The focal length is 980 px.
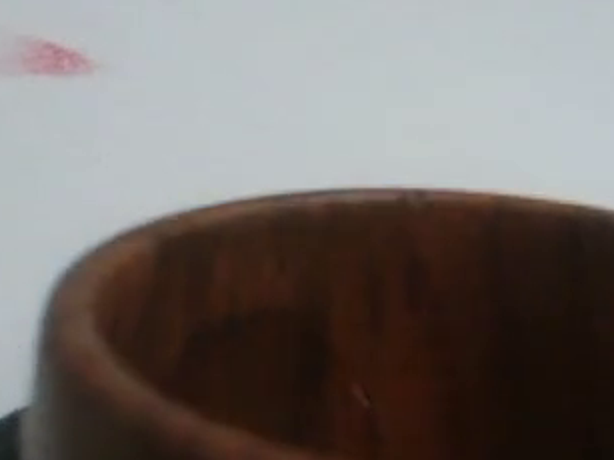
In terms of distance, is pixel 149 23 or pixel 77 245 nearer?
pixel 77 245

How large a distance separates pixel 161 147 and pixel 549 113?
0.292ft

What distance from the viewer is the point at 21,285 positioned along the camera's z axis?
18.5cm

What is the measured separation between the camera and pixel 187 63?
23.4 cm

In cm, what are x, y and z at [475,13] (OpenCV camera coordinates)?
(4.4, -5.7, 25.6)

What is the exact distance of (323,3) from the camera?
0.255 m

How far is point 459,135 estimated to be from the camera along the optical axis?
0.725 ft

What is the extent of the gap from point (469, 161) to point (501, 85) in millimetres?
30

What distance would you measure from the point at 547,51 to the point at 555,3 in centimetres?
2.3

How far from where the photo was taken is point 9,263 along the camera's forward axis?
18.9cm

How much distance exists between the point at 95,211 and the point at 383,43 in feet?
0.283

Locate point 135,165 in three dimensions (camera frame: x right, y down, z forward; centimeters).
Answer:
(-3.5, -1.3, 20.9)

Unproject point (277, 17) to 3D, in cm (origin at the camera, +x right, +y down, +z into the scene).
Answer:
(-0.7, -5.3, 24.9)

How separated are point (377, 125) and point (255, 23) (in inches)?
1.82

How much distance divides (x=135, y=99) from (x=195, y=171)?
0.027 m

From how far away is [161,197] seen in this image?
0.665 feet

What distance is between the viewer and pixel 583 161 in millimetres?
217

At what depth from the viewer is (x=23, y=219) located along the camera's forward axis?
0.197 metres

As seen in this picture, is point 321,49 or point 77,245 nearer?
point 77,245

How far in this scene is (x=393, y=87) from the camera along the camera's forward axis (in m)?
0.232
